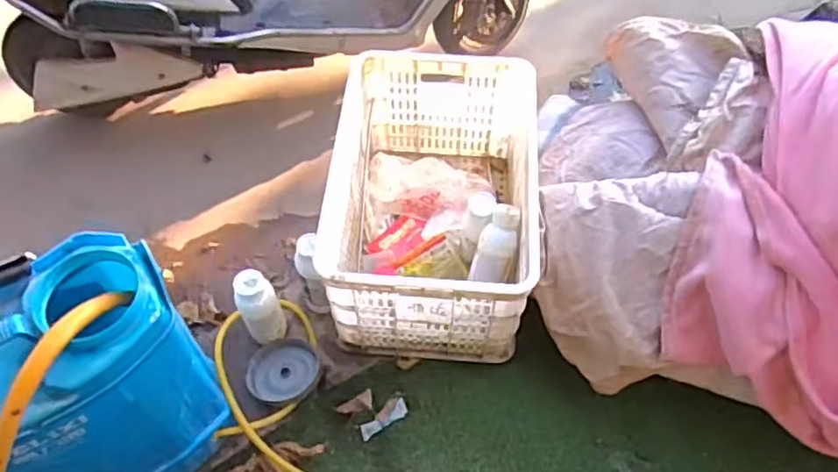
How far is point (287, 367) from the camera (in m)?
1.206
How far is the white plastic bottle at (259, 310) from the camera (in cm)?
120.2
